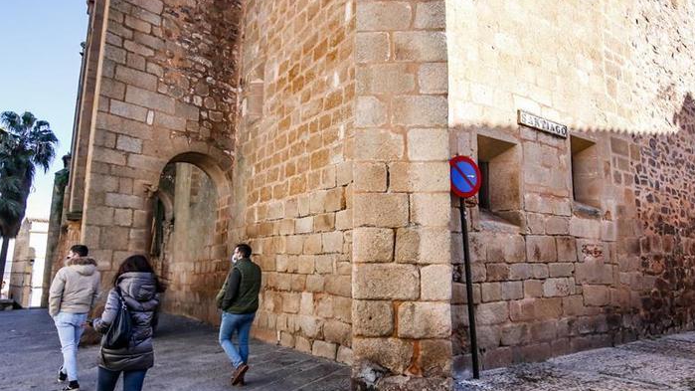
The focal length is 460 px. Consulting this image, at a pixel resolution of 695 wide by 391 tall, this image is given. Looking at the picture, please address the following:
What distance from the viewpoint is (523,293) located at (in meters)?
5.43

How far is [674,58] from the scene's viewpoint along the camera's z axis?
9.04 metres

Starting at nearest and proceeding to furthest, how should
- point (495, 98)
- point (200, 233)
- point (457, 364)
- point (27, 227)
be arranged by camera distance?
point (457, 364)
point (495, 98)
point (200, 233)
point (27, 227)

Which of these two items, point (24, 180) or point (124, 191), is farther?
point (24, 180)

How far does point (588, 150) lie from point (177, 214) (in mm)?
9352

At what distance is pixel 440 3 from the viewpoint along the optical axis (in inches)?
158

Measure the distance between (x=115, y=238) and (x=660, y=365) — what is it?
24.8 feet

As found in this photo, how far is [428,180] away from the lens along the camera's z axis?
382 cm

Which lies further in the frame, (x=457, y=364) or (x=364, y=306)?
(x=457, y=364)

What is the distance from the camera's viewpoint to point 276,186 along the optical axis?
22.7ft

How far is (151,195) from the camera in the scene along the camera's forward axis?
301 inches

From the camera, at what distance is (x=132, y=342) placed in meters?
2.95

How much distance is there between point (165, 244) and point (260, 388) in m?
8.98

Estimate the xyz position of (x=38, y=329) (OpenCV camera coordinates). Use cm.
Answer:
(-535, 233, 828)

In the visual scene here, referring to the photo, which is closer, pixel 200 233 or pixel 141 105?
pixel 141 105

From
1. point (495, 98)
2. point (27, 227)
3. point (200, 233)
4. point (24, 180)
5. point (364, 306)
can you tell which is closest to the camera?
point (364, 306)

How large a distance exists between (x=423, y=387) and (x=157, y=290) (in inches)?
82.4

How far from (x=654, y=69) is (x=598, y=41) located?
211 centimetres

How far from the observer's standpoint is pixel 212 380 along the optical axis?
14.5 ft

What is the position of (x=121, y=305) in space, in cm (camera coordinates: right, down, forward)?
(-140, 69, 295)

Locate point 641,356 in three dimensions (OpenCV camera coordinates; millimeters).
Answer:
(3727, 2040, 5597)

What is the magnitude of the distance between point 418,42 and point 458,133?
1.52m

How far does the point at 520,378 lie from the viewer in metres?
4.62
